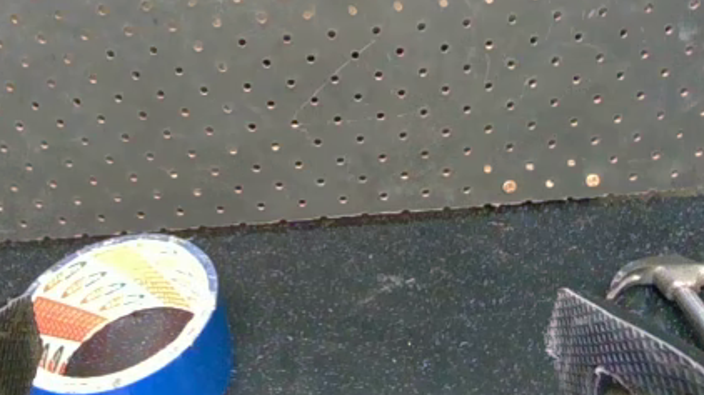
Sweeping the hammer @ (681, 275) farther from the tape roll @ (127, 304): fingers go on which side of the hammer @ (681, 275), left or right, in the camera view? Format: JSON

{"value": "left"}

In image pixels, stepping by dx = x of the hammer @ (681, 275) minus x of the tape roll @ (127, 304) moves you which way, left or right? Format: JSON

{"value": "right"}

